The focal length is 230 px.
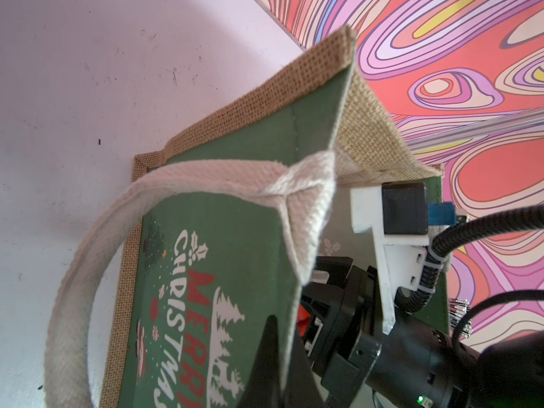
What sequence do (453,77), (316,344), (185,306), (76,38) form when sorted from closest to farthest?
(185,306) → (316,344) → (76,38) → (453,77)

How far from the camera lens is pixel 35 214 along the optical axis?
19.5 centimetres

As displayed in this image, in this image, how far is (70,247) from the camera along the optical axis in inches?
8.19

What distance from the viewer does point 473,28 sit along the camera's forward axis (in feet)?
1.50

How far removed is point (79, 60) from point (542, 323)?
1020 mm

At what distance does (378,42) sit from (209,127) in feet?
1.84

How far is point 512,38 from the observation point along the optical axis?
0.46 meters

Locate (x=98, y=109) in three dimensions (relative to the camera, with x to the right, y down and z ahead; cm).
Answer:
(-17.4, -8.9, 23.1)

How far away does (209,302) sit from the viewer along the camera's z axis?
0.12 metres

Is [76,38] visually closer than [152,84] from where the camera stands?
Yes

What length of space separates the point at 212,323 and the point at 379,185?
0.13 metres

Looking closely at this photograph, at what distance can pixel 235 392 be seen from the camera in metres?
0.10

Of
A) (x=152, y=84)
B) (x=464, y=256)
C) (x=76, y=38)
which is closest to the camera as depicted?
(x=76, y=38)

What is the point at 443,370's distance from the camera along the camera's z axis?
0.16 metres

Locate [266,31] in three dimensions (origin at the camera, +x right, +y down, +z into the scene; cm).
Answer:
(-0.9, -29.7, 41.3)

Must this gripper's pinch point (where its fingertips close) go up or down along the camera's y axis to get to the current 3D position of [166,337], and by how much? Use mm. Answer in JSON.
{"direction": "down", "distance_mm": 30}

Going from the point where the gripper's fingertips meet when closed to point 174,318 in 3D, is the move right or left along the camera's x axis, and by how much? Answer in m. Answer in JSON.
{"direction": "left", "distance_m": 0.061}

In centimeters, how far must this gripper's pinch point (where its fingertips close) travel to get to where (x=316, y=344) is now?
9.8

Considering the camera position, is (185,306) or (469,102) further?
(469,102)

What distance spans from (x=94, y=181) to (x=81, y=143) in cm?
3.5

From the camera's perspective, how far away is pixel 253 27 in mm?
395

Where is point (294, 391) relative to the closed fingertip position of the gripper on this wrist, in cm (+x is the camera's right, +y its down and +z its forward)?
(0.4, -0.4, -3.6)

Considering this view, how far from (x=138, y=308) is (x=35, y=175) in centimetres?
13.7

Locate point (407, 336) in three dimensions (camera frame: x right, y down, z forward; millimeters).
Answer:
(101, 92, 168)

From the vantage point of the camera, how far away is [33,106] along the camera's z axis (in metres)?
0.20

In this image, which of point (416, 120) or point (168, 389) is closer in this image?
point (168, 389)

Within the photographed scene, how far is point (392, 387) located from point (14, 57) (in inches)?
15.29
